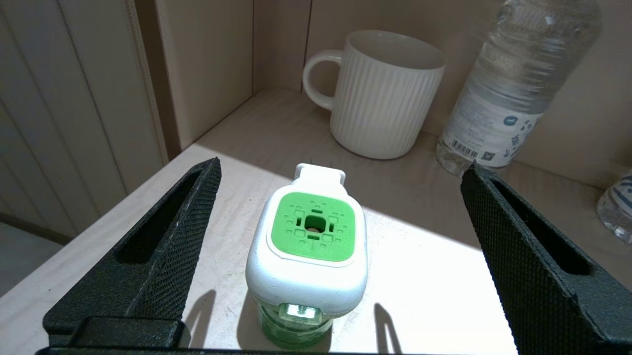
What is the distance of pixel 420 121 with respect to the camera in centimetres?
29.3

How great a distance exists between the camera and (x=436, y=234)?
249 mm

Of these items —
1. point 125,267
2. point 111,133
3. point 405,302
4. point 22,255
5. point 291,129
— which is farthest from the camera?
point 22,255

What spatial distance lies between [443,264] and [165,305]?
0.653ft

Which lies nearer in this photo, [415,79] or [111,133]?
[415,79]

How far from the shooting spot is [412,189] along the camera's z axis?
0.286 meters

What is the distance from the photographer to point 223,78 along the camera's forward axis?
299mm

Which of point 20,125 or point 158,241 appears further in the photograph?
point 20,125

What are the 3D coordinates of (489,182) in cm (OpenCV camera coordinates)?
(6.0, 0.0, 11.1)

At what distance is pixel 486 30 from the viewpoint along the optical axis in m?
0.285

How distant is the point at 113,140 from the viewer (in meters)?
0.607

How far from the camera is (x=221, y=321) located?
17.7cm

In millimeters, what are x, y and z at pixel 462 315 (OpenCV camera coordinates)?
(92, 84, 201)

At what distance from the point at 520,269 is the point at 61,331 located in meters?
0.111

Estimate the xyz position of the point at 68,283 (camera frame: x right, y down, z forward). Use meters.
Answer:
(-0.139, 0.057, 0.177)

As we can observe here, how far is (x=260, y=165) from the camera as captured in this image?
10.96 inches

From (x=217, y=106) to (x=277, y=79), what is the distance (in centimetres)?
10.1

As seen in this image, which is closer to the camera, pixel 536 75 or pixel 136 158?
pixel 536 75

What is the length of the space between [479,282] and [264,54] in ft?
0.987

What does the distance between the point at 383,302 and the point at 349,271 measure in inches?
3.66

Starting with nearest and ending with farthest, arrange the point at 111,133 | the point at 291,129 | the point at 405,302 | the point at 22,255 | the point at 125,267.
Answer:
the point at 125,267, the point at 405,302, the point at 291,129, the point at 111,133, the point at 22,255

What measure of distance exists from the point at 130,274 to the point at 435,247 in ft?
0.701

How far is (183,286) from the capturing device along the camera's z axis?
0.298 ft
